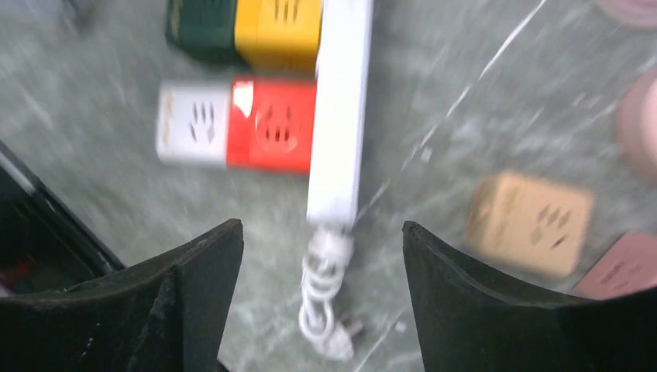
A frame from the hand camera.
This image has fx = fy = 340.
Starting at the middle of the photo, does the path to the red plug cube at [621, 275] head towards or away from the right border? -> Towards
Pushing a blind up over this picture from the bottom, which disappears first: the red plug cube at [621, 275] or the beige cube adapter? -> The red plug cube
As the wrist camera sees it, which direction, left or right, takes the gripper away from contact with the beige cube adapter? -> Left
